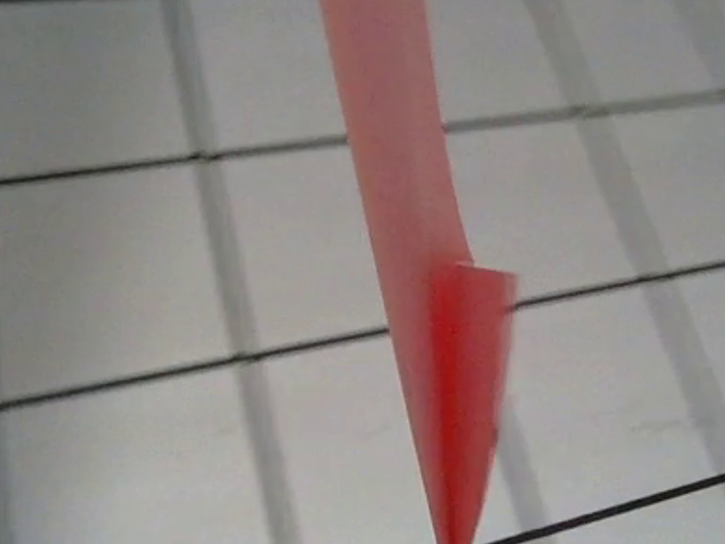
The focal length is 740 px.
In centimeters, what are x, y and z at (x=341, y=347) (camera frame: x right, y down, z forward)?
(-0.8, 3.3, 31.9)

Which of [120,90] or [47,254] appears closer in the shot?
[47,254]

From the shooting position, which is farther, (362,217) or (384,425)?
(362,217)

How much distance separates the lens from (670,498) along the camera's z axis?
0.31 metres

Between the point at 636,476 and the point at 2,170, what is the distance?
12.08 inches

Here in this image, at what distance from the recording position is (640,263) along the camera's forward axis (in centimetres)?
35.6

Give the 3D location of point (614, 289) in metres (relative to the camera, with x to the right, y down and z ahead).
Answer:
(0.123, 0.009, 0.351)

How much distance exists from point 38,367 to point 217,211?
0.10 metres

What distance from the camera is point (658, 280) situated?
14.03 inches

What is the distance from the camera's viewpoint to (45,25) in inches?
14.66

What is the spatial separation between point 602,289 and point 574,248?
0.080 feet

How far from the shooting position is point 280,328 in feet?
1.05

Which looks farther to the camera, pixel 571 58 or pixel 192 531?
pixel 571 58

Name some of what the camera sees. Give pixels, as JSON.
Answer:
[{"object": "paper", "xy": [399, 151]}]

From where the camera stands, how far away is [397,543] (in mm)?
286

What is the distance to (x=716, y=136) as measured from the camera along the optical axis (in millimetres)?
398

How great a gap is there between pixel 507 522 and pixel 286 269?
145 mm

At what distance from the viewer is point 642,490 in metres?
0.31
